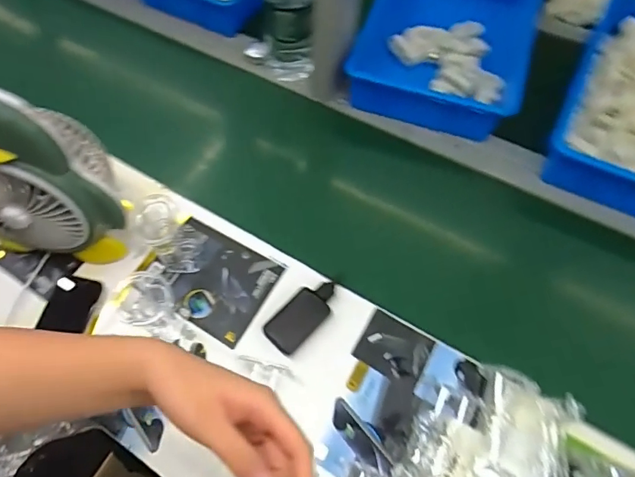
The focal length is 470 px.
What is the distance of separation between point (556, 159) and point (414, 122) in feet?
0.725

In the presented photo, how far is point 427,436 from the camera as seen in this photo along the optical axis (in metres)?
0.610

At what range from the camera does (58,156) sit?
523mm

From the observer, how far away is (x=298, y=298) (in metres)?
0.666

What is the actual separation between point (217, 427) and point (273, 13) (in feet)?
2.174

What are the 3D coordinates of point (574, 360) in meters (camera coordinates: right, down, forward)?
(0.979, 0.470, 1.980)

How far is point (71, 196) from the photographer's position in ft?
1.836

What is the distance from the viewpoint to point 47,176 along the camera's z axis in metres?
0.531

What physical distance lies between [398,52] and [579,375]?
5.356 ft

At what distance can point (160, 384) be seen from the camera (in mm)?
307

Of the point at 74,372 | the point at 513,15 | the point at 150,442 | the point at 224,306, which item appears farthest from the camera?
the point at 513,15

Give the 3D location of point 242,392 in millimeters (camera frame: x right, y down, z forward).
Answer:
(-50, 100, 305)

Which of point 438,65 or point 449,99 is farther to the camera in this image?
point 438,65

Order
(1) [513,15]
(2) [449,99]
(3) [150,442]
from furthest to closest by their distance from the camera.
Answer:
(1) [513,15]
(2) [449,99]
(3) [150,442]

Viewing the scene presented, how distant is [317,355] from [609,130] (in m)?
0.584

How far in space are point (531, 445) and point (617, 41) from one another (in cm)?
69.2

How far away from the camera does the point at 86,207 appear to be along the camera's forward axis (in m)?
0.582

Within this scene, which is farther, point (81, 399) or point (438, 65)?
point (438, 65)

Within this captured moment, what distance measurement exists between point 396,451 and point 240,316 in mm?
260

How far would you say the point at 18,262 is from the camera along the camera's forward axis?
687 mm

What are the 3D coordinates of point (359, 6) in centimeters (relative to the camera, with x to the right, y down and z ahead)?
(8.3, -48.4, 98.1)

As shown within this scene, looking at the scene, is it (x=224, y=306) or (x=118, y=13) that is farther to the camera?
(x=118, y=13)

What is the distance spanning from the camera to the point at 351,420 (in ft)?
2.015
